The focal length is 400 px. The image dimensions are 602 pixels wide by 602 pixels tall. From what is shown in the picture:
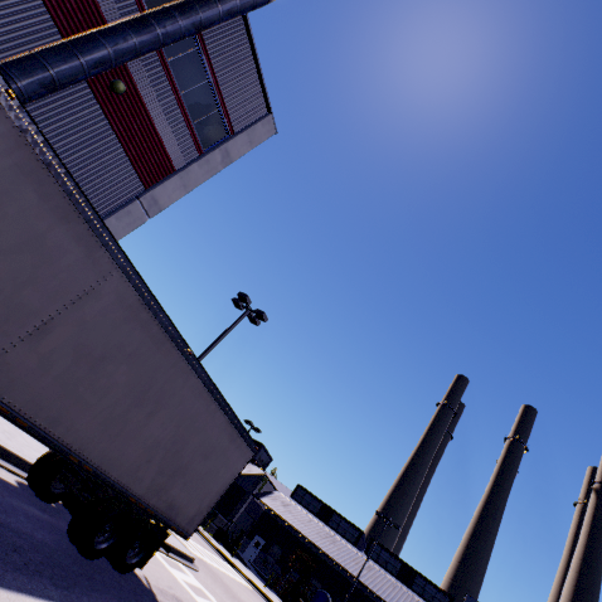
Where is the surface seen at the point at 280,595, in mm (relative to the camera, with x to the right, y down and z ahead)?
(-1855, 30031, 43979)

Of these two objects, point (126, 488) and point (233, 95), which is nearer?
point (126, 488)

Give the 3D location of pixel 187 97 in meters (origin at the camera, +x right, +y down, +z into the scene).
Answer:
(-4.31, -7.86, 15.45)

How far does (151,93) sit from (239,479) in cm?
4702

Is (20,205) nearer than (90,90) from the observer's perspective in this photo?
Yes

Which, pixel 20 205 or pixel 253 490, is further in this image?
pixel 253 490

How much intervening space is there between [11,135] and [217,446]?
830 centimetres

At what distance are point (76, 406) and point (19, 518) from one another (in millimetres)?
2474

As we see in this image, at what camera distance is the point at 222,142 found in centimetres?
1714

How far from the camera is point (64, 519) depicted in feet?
33.7

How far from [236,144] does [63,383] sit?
13237mm

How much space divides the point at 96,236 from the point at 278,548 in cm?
5390

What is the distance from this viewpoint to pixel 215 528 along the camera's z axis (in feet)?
146

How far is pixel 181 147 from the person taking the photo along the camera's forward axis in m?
16.0

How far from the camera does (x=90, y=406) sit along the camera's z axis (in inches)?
309

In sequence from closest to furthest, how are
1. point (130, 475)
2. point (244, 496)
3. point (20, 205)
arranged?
point (20, 205)
point (130, 475)
point (244, 496)

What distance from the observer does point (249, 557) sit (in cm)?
5125

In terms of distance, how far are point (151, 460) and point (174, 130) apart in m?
11.7

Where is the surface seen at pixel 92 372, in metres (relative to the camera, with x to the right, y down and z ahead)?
(-3.64, 1.22, 7.63)

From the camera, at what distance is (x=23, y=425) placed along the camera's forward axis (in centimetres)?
702

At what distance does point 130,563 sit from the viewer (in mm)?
10098

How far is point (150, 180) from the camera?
610 inches

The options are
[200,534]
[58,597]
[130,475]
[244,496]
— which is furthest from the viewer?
[244,496]
